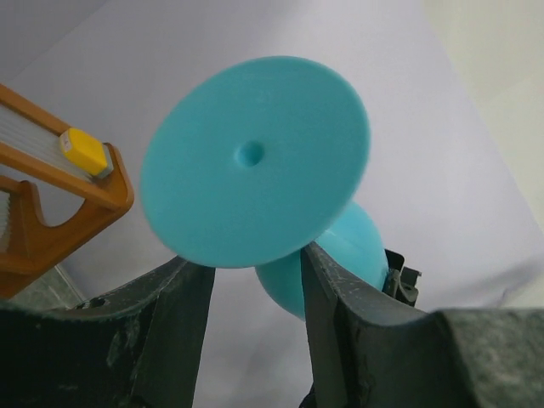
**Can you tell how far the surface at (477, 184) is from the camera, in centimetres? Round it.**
69 cm

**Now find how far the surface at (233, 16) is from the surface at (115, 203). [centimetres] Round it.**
47 cm

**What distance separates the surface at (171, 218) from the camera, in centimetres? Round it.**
10 cm

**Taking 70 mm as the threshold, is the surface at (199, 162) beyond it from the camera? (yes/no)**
yes

